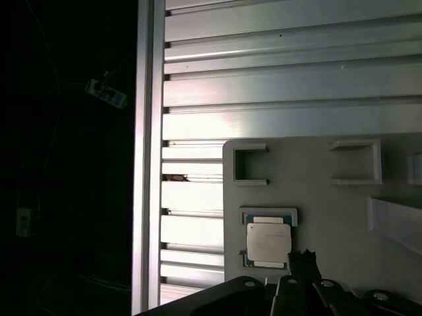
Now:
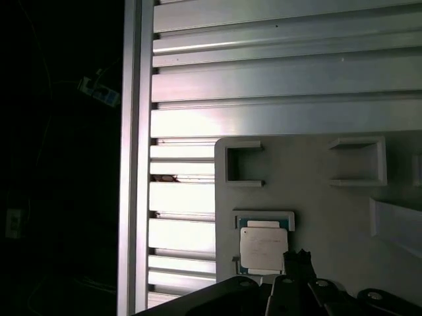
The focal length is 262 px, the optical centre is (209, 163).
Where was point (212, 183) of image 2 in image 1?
[221, 182]
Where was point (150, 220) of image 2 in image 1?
[162, 216]
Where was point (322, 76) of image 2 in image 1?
[323, 82]
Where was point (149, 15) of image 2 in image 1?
[160, 26]
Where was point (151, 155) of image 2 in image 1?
[163, 156]
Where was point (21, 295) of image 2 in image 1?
[31, 292]
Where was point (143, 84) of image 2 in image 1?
[155, 90]
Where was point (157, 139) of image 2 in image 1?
[168, 141]
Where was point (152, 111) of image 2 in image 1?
[164, 115]
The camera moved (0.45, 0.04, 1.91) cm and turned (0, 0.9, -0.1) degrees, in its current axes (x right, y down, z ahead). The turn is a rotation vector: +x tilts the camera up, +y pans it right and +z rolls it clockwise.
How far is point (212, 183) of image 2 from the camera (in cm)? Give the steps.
In image 1: (221, 182)
Lens distortion: small
With the camera's turn undone = (221, 182) rotated by (0, -0.9, 0.1) degrees = (217, 182)
Disparity in x = 217 − 212 = 5 px, too small to triangulate
Depth by eye ≈ 26.2 cm
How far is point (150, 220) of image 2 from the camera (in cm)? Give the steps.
In image 1: (162, 216)
Lens distortion: small
With the camera's turn undone = (162, 216) rotated by (0, -0.9, 0.1) degrees = (158, 216)
Disparity in x = 158 − 150 = 8 px, too small to triangulate
Depth by eye ≈ 27.6 cm
